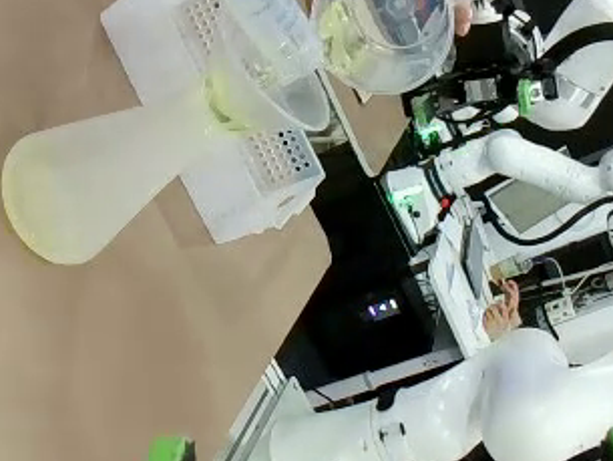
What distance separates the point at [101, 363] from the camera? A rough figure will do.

53 centimeters from the camera.

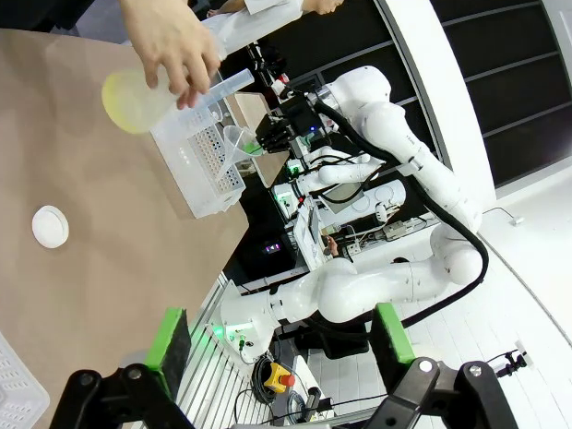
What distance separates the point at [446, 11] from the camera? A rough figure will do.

391 centimeters from the camera.

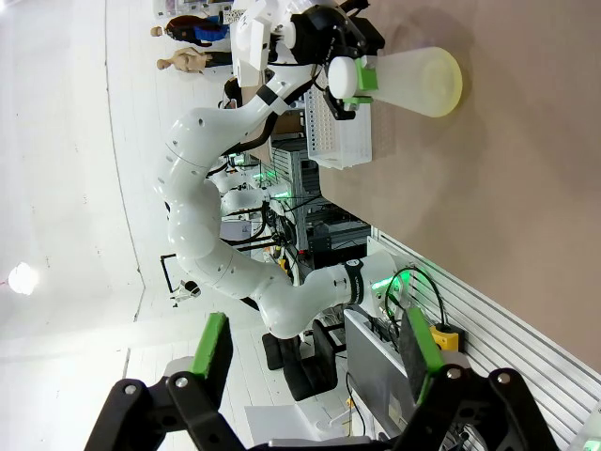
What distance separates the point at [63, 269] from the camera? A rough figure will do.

331 centimeters from the camera.

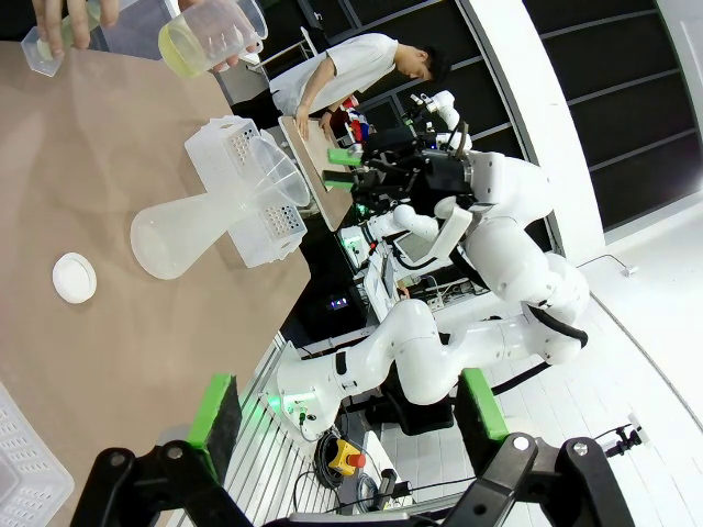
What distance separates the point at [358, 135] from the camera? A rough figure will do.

401 centimeters from the camera.

